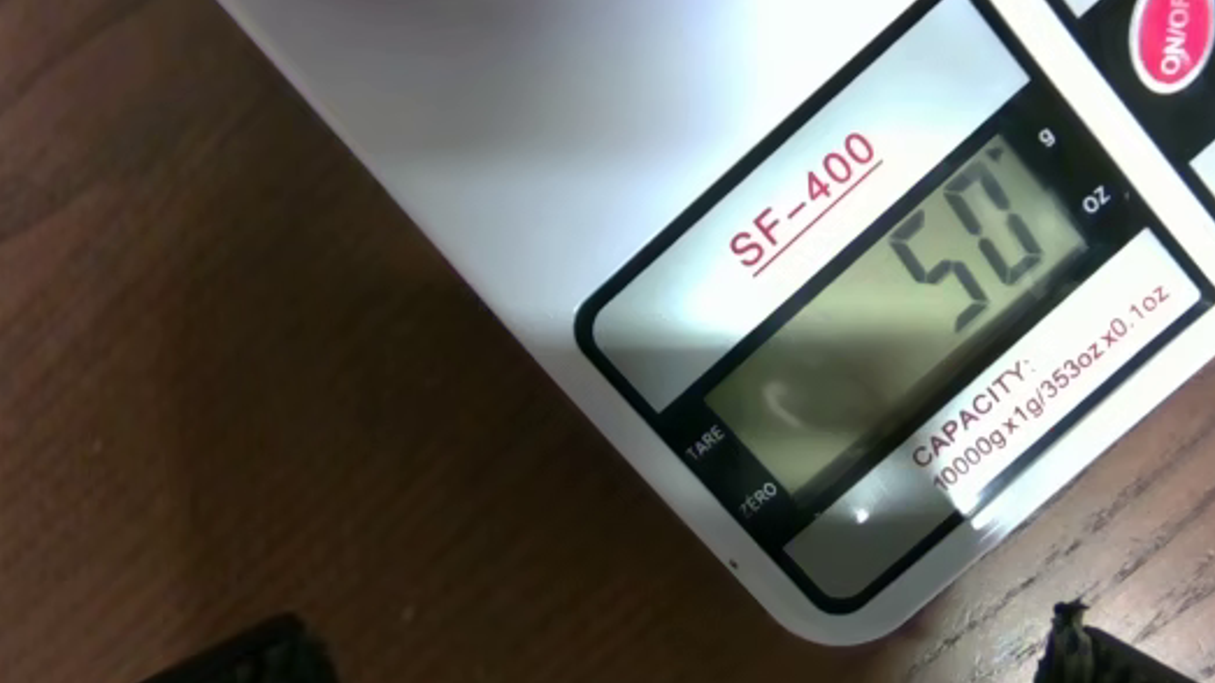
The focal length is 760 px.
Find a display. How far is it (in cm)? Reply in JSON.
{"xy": [939, 286], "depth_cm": 10.0}
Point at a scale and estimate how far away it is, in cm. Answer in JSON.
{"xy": [865, 228], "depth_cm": 9.8}
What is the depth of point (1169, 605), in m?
0.12
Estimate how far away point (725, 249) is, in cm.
9.8
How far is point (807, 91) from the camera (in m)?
0.10
